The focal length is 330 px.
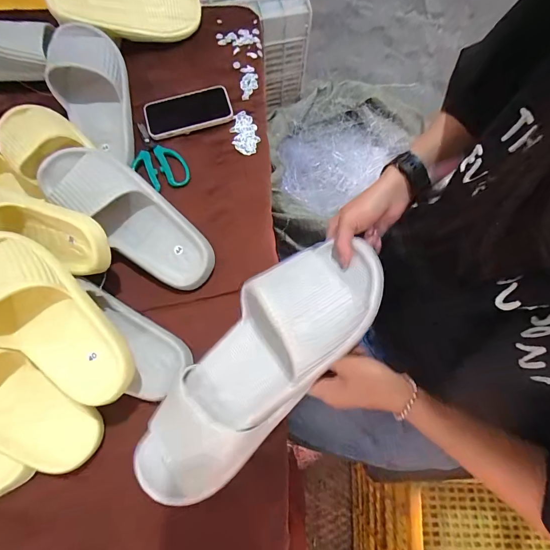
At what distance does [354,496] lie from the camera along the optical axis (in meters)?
0.874

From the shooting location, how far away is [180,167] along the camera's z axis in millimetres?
554

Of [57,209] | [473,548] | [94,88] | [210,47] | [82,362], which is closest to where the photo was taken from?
[82,362]

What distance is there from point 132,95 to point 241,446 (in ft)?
1.983

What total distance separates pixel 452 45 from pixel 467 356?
5.585 ft

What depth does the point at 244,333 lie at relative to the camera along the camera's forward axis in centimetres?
37.3

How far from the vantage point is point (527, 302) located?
0.778 ft

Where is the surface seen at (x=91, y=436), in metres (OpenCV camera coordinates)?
(-0.229, 0.202, 0.410)

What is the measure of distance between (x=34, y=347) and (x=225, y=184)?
352 mm

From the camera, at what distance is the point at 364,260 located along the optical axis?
37.2 cm

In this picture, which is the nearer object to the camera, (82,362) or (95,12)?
(82,362)

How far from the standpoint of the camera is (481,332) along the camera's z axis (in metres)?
0.286

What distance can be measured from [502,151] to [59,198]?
0.533 m

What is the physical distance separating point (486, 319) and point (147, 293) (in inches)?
16.82

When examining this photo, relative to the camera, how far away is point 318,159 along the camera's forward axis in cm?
95.0

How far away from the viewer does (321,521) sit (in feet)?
2.780

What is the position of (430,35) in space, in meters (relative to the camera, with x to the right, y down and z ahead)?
(0.660, -1.018, 1.401)

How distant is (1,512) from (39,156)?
0.470 metres

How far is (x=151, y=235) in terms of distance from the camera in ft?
1.595

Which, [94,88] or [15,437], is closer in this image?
[15,437]

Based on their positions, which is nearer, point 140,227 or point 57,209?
point 57,209

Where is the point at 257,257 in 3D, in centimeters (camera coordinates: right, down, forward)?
(-2.9, -3.0, 55.3)

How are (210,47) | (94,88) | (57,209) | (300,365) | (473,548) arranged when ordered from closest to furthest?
(300,365) < (57,209) < (94,88) < (210,47) < (473,548)
